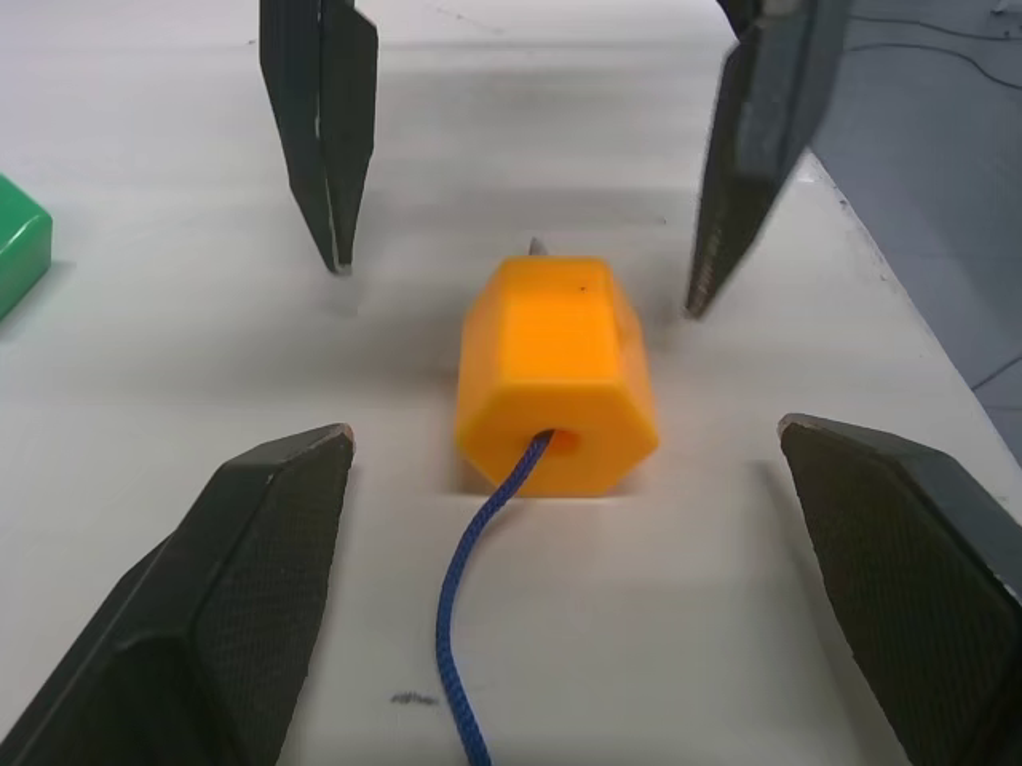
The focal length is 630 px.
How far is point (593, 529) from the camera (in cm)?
10.2
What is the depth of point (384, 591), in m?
0.094
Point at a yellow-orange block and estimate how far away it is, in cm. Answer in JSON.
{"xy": [553, 372], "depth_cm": 8.8}
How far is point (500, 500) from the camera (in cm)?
9.4
